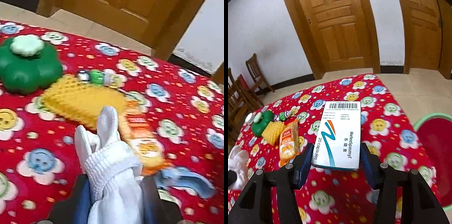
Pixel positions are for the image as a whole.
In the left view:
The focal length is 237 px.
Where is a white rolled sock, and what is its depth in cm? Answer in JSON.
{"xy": [112, 194], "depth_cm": 10.6}
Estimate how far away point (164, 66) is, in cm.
41.9
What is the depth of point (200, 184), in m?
0.26
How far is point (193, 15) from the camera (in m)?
1.34
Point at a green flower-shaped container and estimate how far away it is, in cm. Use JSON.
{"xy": [23, 67], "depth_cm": 24.3}
